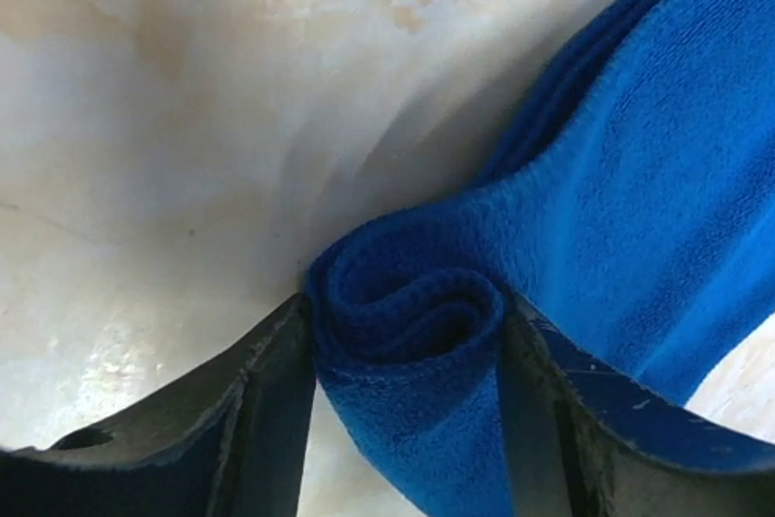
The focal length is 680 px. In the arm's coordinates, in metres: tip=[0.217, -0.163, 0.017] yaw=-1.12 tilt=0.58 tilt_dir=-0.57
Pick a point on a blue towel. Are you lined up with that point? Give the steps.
Blue towel: at (744, 113)
Spot straight below the gripper: (401, 308)
Error right in the image ≈ 0.098 m
Error up in the image ≈ 0.027 m
Image right, in the arm's axes = (cos(yaw), sin(yaw)) = (cos(-1.12), sin(-1.12)) = (0.436, -0.900)
Image up, in the arm's axes = (-sin(yaw), cos(yaw)) = (0.900, 0.436)
Move = error right · image right + error up · image up = 0.098 · (0.436, -0.900) + 0.027 · (0.900, 0.436) = (0.067, -0.076) m
Goal = tip + move = (0.217, -0.163) + (0.067, -0.076) = (0.284, -0.239) m
Length of the move = √(0.067² + (-0.076)²) = 0.101 m
Lined up (within 0.02 m)? 0.101 ≥ 0.02, so no
